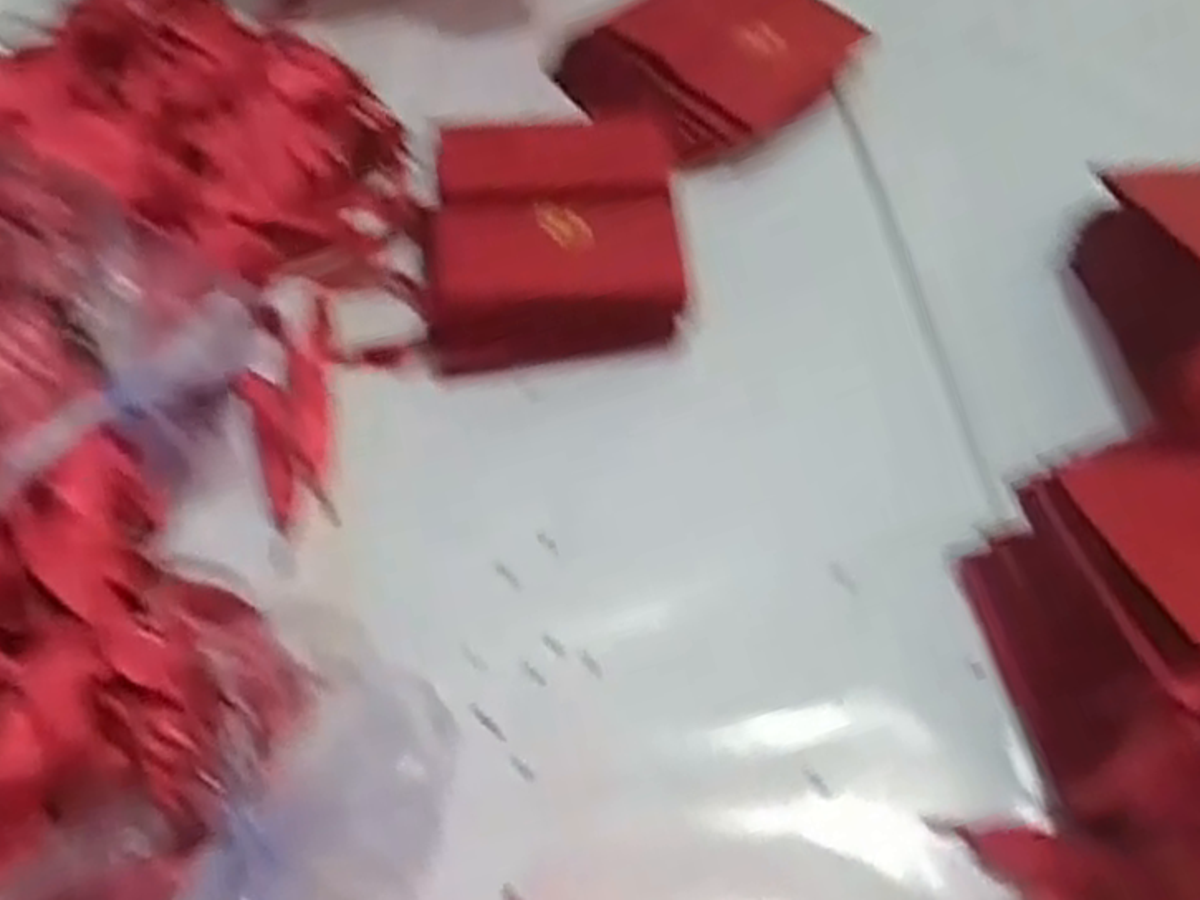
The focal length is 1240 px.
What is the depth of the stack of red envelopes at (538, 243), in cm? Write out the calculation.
Edge pixels: (423, 243), (683, 243)
Actual size ≈ 15.2 cm
Apparent size = 683 - 423 = 260 px
Depth = focal length · actual size / apparent size = 1240 · 15.2 / 260 = 72.5 cm
